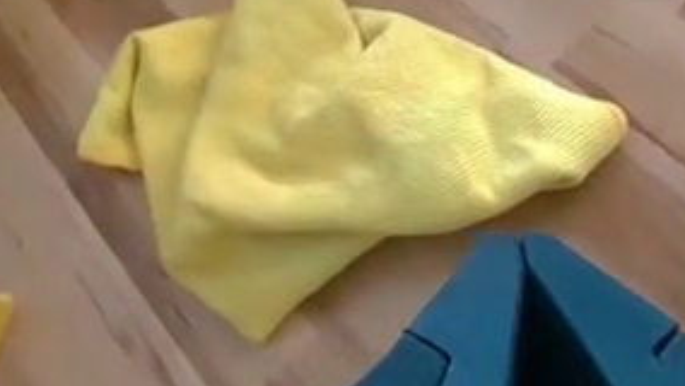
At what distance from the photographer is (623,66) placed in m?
0.281

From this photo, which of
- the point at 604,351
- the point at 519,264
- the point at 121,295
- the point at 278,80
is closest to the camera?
the point at 604,351

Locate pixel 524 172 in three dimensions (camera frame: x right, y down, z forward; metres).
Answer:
(0.062, -0.007, 0.257)

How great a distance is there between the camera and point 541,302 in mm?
83

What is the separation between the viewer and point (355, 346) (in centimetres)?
28.6

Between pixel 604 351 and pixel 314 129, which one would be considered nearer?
pixel 604 351

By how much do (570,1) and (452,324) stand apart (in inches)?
10.02

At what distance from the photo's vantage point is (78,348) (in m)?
0.335

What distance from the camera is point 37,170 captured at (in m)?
0.382

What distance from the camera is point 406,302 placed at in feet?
0.932

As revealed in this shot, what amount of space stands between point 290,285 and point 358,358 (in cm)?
3.5

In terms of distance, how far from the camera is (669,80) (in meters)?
0.272

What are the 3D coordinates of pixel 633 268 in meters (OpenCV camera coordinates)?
(0.098, 0.026, 0.255)

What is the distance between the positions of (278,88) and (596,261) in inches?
5.40

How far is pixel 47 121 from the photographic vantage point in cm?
39.1

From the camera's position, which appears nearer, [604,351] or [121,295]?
[604,351]

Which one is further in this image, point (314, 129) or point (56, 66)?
point (56, 66)

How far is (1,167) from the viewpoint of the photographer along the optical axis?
0.391 m

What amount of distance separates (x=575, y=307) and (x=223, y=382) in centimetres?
24.1

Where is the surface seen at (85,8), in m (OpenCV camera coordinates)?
(-0.129, -0.095, 0.412)

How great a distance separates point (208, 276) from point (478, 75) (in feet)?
0.411

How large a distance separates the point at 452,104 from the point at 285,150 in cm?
6.3

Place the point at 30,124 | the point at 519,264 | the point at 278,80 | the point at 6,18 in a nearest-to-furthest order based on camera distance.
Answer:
the point at 519,264
the point at 278,80
the point at 30,124
the point at 6,18
